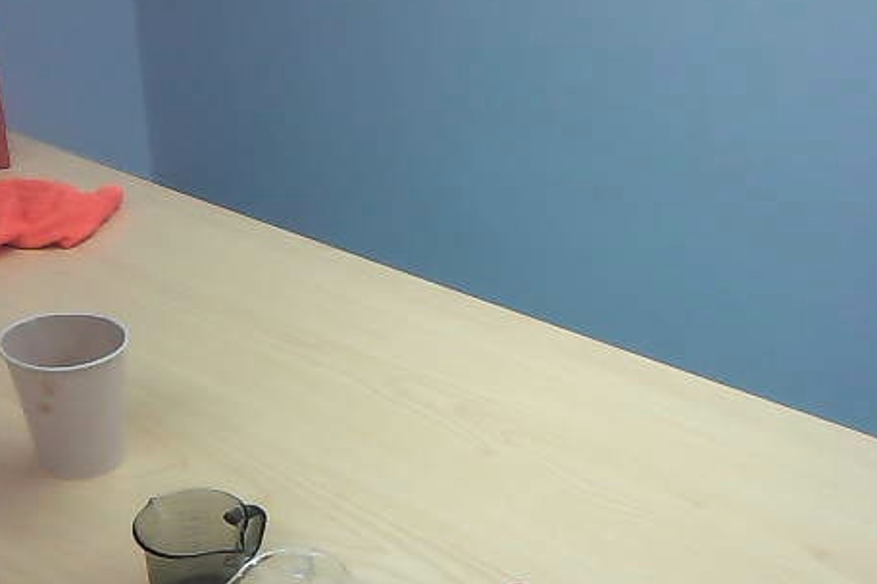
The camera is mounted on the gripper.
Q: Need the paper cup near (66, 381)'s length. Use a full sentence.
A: Measured along its longest side, the paper cup near (66, 381) is about 11.0 centimeters.
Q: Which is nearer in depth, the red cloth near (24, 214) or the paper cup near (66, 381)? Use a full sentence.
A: From the camera's viewpoint, the closer of the red cloth near (24, 214) and the paper cup near (66, 381) is the paper cup.
